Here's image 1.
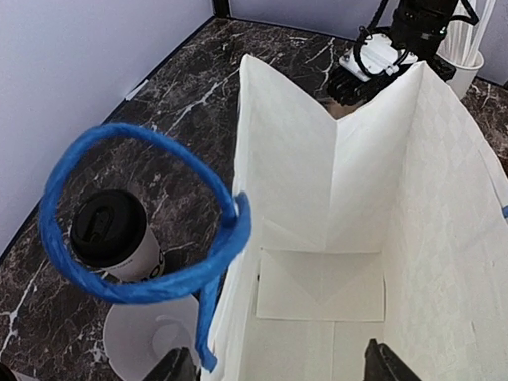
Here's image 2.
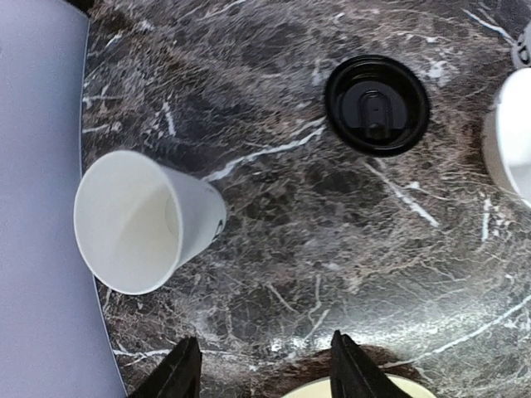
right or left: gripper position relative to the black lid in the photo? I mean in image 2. left
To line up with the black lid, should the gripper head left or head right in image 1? left
